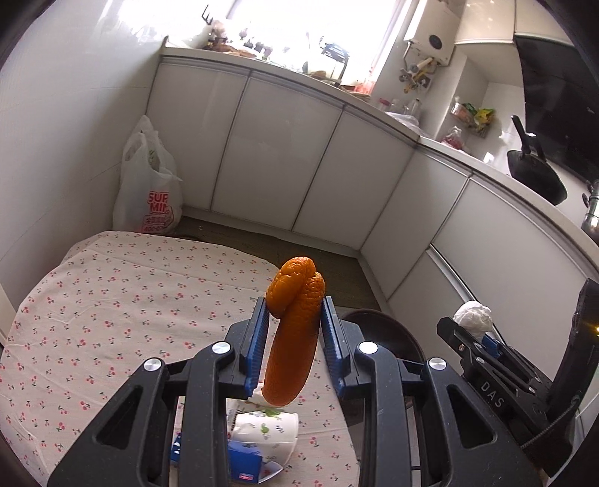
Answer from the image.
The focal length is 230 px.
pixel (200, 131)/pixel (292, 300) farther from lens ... pixel (200, 131)
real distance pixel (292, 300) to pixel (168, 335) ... 0.317 m
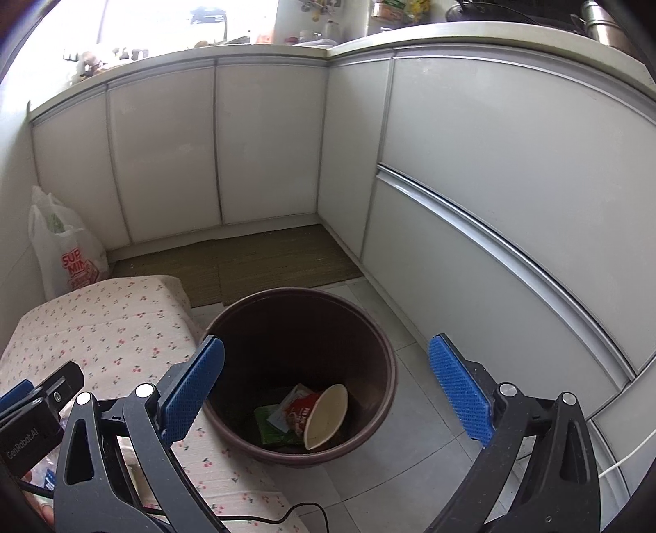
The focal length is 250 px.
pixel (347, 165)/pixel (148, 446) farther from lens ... pixel (347, 165)
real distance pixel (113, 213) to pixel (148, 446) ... 1.020 m
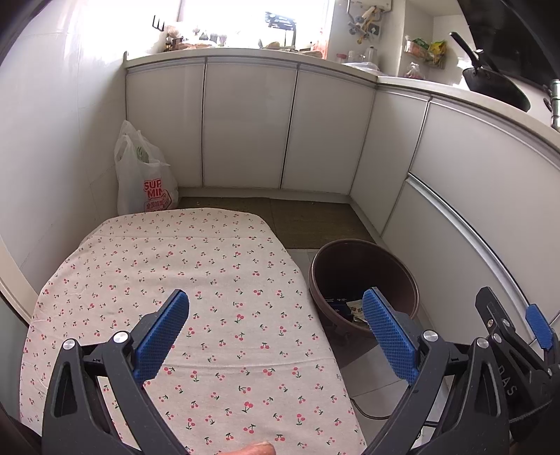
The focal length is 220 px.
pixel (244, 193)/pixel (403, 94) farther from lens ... pixel (244, 193)
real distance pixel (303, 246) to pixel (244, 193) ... 0.438 m
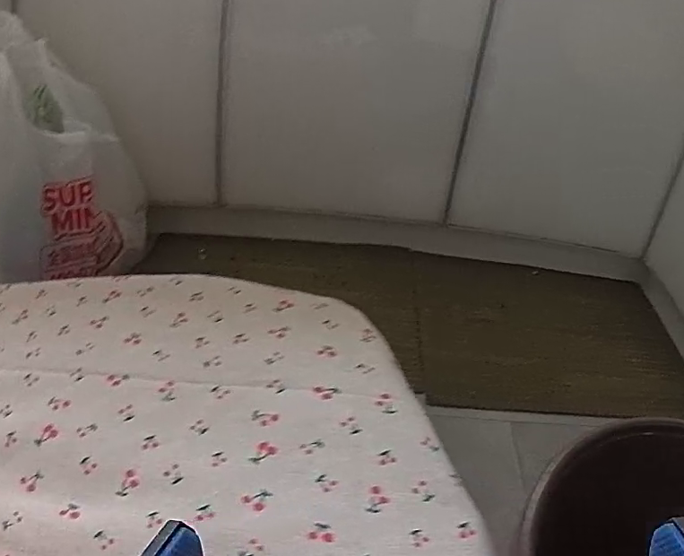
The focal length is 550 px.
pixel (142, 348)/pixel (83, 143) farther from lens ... pixel (83, 143)
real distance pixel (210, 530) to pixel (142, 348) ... 0.167 m
